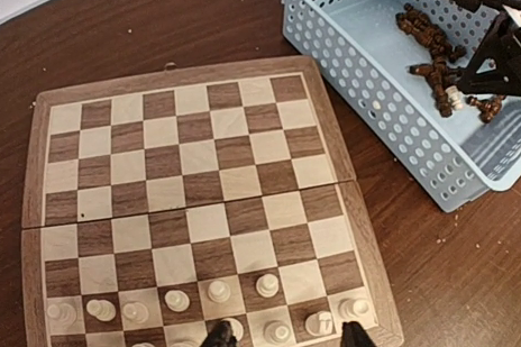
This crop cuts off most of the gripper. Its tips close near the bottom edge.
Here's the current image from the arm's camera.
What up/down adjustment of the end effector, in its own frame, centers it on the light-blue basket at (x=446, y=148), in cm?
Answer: 3.6 cm down
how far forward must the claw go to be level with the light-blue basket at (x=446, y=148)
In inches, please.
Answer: approx. 7.8 in
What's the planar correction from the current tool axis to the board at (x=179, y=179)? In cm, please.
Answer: 9.0 cm to the left; 6.4 cm down
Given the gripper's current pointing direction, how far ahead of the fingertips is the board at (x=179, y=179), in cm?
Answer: approx. 19.6 cm
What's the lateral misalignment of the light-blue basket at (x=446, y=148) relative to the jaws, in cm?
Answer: 12.7 cm to the right
